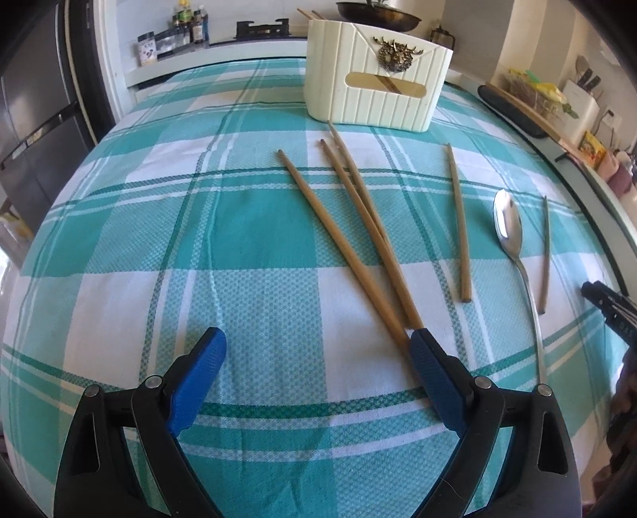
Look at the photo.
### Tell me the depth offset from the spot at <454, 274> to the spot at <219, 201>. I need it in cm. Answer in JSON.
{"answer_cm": 2.3}

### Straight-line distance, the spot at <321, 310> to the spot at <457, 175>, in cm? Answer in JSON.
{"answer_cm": 20.2}

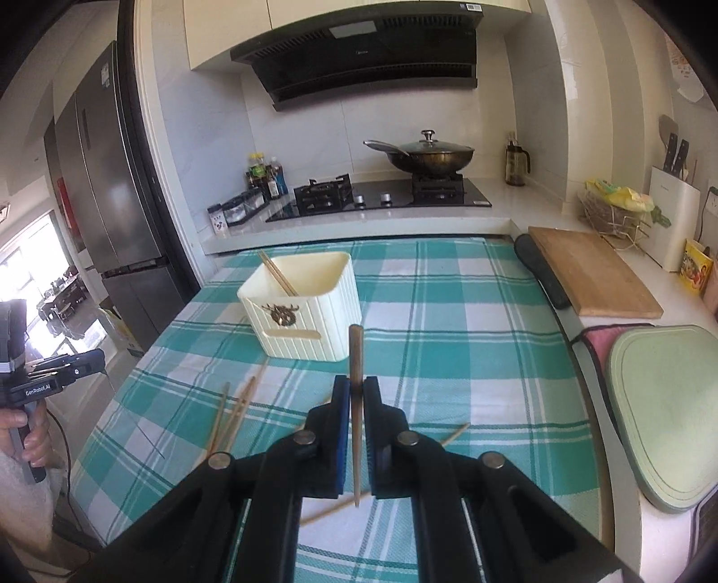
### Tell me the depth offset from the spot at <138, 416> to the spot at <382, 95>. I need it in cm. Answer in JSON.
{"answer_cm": 56.7}

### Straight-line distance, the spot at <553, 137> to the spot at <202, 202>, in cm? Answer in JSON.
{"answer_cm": 127.5}

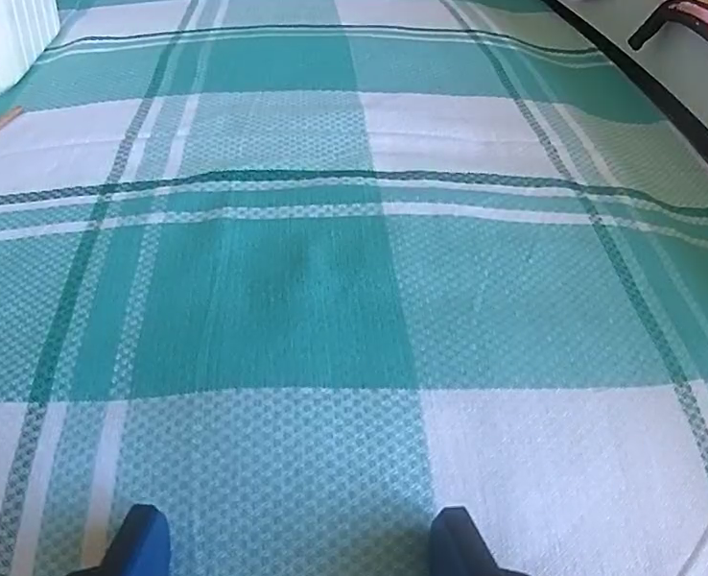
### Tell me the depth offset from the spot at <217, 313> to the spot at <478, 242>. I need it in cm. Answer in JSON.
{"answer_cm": 3.1}

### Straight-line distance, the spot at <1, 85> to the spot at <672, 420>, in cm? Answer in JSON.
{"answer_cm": 33.8}

